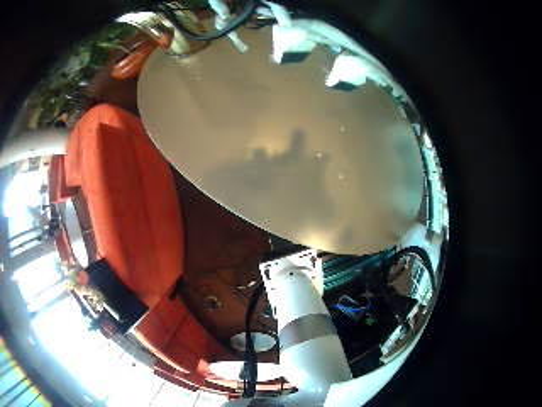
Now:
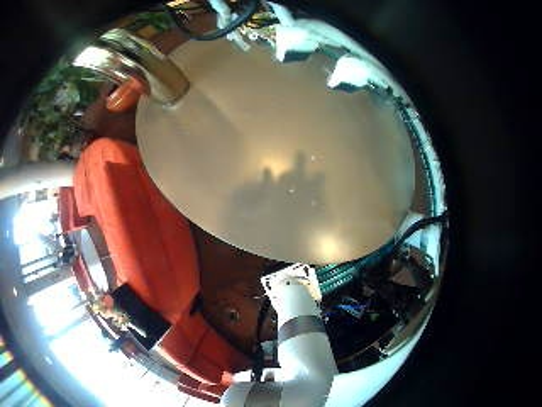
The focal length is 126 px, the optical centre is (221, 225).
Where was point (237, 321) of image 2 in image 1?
[219, 309]
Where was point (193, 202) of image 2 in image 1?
[192, 155]
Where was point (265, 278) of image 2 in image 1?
[264, 265]
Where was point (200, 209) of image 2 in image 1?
[200, 164]
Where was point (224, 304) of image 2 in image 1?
[206, 291]
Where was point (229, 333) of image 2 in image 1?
[208, 321]
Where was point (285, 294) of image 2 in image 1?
[287, 286]
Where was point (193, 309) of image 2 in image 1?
[173, 293]
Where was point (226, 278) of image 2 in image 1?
[211, 265]
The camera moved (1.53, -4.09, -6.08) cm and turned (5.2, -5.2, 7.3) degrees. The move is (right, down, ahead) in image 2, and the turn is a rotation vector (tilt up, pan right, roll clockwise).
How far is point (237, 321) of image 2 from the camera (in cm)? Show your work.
Match in image 1: (219, 309)
Lens distortion: too large to triangulate
Depth ≈ 118.9 cm
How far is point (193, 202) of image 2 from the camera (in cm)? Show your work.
Match in image 1: (192, 155)
Lens distortion: too large to triangulate
Depth ≈ 25.3 cm
